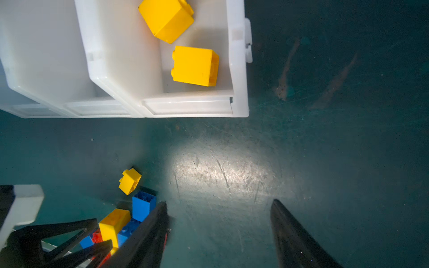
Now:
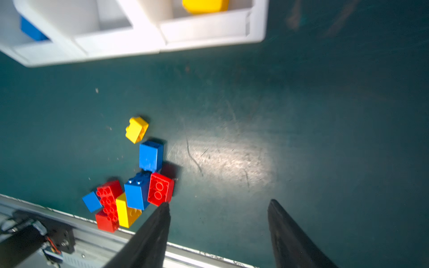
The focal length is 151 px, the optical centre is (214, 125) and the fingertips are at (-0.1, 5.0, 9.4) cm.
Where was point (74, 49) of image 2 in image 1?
[67, 112]
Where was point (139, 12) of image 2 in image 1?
[123, 96]
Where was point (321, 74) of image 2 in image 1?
[311, 141]
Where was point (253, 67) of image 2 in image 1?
[243, 130]
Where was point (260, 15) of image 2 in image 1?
[243, 102]
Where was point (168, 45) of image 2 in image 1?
[156, 115]
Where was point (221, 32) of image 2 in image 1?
[207, 109]
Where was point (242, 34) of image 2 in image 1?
[228, 112]
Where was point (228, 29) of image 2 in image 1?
[213, 107]
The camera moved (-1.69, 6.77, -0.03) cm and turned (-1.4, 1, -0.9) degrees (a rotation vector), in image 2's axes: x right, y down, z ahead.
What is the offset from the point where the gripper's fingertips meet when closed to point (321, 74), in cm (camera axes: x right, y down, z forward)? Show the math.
In image 1: (311, 141)
Lens distortion: small
With the camera's turn undone = (311, 141) rotated by (1.4, -1, 0.9) degrees = (307, 139)
Parallax in y = 139 - 74 = 65 px
Pixels from centre = 139 - 125 = 14 px
Depth = (focal length × move down - pixels from centre × move ahead) / parallax = (151 × 6.77 - 14 × (-0.03)) / 65 = (1022.27 - (-0.42)) / 65 = 1022.69 / 65 = 15.7 cm
Right of the camera ≈ 11.2 cm
Down from the camera ≈ -5.0 cm
From the fingertips = (right, down, depth) - fingertips = (11.2, -5.0, 15.7) - (-0.1, 5.0, 9.4) = (11.3, -10.0, 6.3) cm
Would closing now pinch that exact spot? no
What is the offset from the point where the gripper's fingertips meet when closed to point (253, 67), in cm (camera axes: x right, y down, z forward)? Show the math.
In image 1: (243, 130)
Lens distortion: small, but non-square pixels can throw off triangulation
Depth ≈ 18.2 cm
Right of the camera ≈ 4.7 cm
Down from the camera ≈ -6.5 cm
From the fingertips = (right, down, depth) - fingertips = (4.7, -6.5, 18.2) - (-0.1, 5.0, 9.4) = (4.8, -11.5, 8.8) cm
Would closing now pinch that exact spot? no
